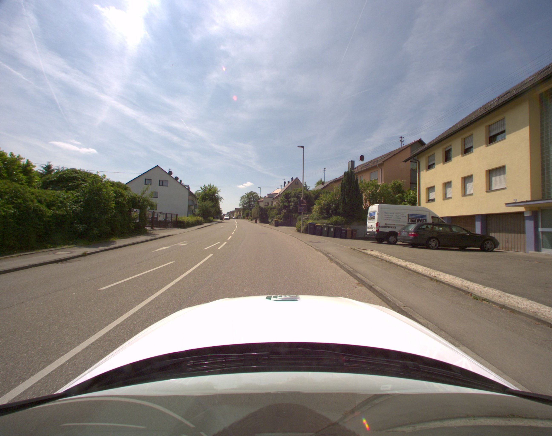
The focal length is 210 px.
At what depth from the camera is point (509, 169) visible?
37.0 feet

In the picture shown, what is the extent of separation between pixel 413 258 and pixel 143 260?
1034cm

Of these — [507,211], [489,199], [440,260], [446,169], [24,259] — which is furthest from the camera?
[446,169]

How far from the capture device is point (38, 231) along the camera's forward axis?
30.8 feet

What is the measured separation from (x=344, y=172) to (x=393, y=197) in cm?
573

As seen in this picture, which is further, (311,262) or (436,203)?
(436,203)

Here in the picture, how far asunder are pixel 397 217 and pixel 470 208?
474cm

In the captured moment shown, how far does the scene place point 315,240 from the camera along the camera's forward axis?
13.9 meters

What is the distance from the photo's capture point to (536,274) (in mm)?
5206

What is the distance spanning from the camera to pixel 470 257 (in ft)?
26.4

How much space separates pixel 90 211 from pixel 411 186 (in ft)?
102

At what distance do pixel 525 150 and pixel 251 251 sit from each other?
1476cm

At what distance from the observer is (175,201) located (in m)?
45.4

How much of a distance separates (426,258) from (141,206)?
64.3 ft

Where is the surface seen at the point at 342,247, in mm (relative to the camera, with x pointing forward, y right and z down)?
(10343, 3164, 1506)

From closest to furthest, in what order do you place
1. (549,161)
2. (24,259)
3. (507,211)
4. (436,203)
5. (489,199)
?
(24,259) < (549,161) < (507,211) < (489,199) < (436,203)

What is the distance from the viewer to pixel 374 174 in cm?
2695

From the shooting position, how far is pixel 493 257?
329 inches

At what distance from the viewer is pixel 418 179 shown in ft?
63.3

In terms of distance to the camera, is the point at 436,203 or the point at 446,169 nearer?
the point at 446,169

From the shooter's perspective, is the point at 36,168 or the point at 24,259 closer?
the point at 24,259

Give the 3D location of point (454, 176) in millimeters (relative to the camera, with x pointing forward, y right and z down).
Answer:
(15109, 12744, -2929)

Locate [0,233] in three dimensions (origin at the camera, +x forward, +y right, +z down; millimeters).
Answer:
(7941, -10755, 628)
